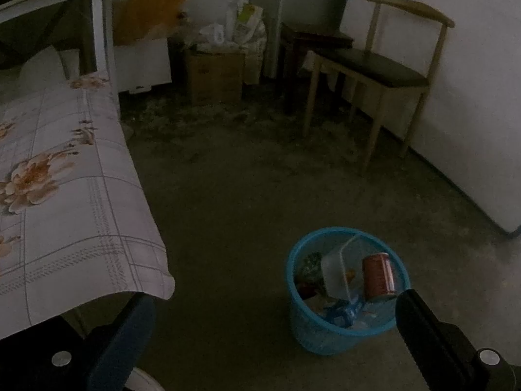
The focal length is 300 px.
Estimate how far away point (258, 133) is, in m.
1.25
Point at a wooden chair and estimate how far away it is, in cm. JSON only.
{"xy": [386, 68], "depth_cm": 94.1}
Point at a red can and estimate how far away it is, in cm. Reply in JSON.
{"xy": [378, 275], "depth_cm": 50.6}
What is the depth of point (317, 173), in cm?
107.3
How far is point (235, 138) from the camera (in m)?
1.21
